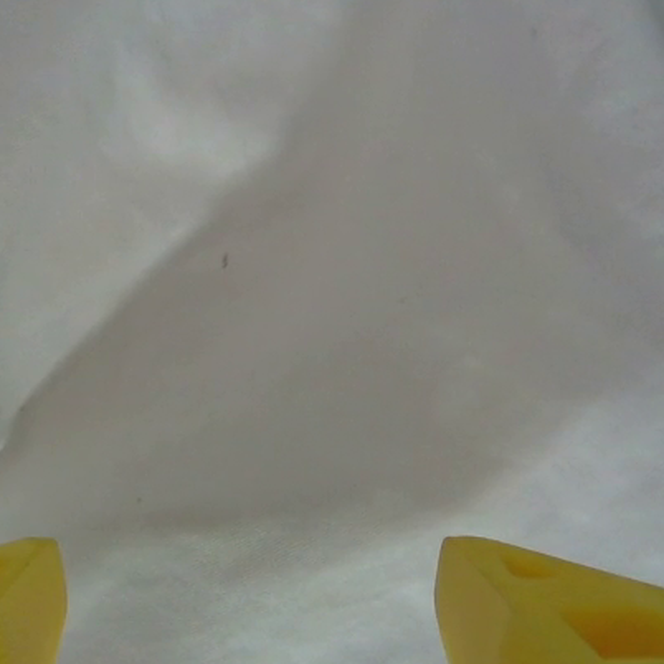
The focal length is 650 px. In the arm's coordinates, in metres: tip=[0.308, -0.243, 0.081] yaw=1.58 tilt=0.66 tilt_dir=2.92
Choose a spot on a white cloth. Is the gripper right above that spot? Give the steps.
White cloth: pixel (245, 263)
Where the gripper would land: (204, 524)
Error right in the picture ≈ 0.010 m
Error up in the picture ≈ 0.063 m
Picture right, in the arm's axes = (cos(yaw), sin(yaw)) = (cos(1.58), sin(1.58)) = (-0.009, 1.000)
Picture up, in the arm's axes = (-sin(yaw), cos(yaw)) = (-1.000, -0.009)
Move = error right × picture right + error up × picture up = 0.010 × (-0.009, 1.000) + 0.063 × (-1.000, -0.009) = (-0.063, 0.009) m
Goal = tip + move = (0.308, -0.243) + (-0.063, 0.009) = (0.245, -0.234) m
Length of the move = √((-0.063)² + 0.009²) = 0.064 m
Lined up (within 0.02 m)? 0.064 ≥ 0.02, so no
